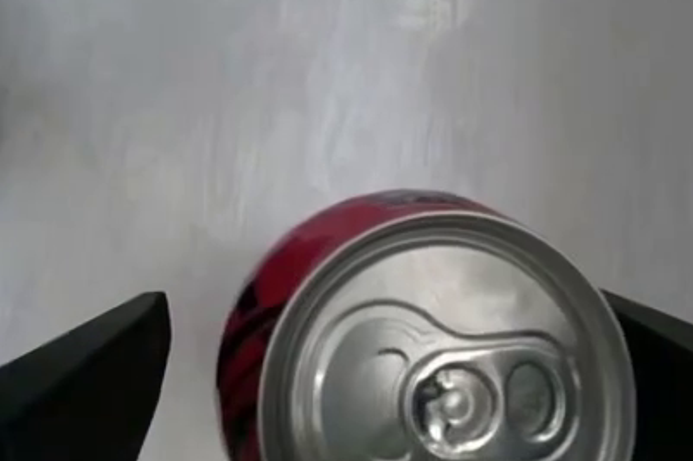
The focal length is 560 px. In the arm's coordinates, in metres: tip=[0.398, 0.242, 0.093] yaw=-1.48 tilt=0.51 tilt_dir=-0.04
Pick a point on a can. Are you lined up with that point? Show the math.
Can: at (427, 406)
Where the gripper would land: (373, 327)
Gap right in the image ~ 0.001 m
Gap up in the image ~ -0.009 m
Image right, in the arm's axes = (cos(yaw), sin(yaw)) = (cos(-1.48), sin(-1.48)) = (0.091, -0.996)
Image up, in the arm's axes = (-sin(yaw), cos(yaw)) = (0.996, 0.091)
Move = gap right * image right + gap up * image up = 0.001 * (0.091, -0.996) + (-0.009) * (0.996, 0.091) = (-0.009, -0.002) m
New position = tip + move = (0.398, 0.242) + (-0.009, -0.002) = (0.389, 0.240) m
Length of the move = sqrt((-0.009)**2 + (-0.002)**2) = 0.009 m
Lined up (within 0.02 m)? 0.009 < 0.02, so yes
